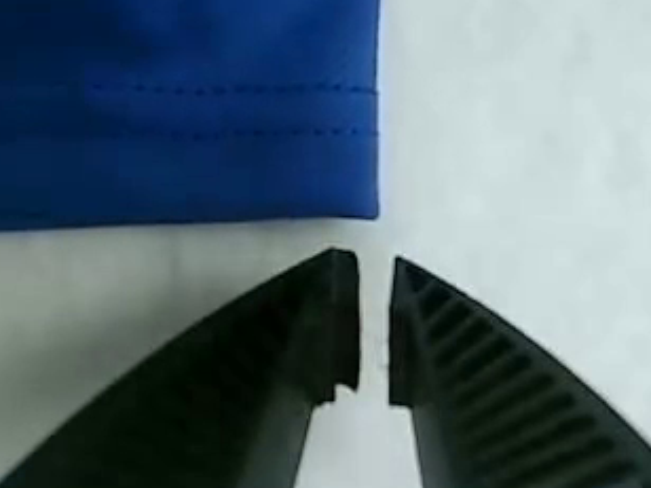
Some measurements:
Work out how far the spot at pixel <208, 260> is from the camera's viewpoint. About 13.6 centimetres.
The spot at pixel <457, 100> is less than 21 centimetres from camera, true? Yes.
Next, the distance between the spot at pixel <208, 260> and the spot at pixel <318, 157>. About 2.1 centimetres.
